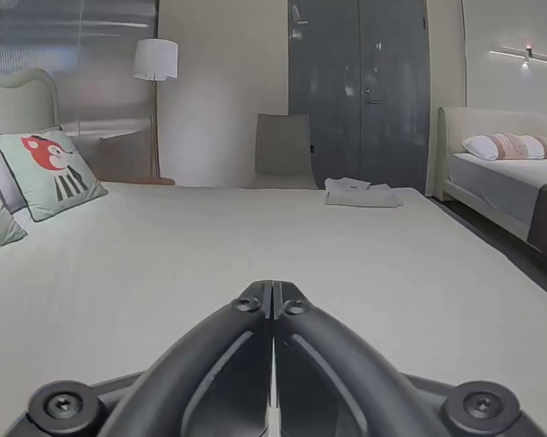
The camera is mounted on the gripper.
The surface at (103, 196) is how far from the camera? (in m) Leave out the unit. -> 1.23
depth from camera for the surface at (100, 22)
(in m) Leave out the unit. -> 1.69
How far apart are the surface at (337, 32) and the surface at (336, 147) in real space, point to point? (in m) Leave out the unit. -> 1.14
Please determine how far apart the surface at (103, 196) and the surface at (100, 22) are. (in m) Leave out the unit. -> 1.54
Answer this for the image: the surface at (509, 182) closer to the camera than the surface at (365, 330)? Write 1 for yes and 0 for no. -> 0
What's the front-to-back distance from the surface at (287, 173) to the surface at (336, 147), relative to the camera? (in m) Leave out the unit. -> 0.83
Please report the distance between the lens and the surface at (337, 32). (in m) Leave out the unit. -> 2.43
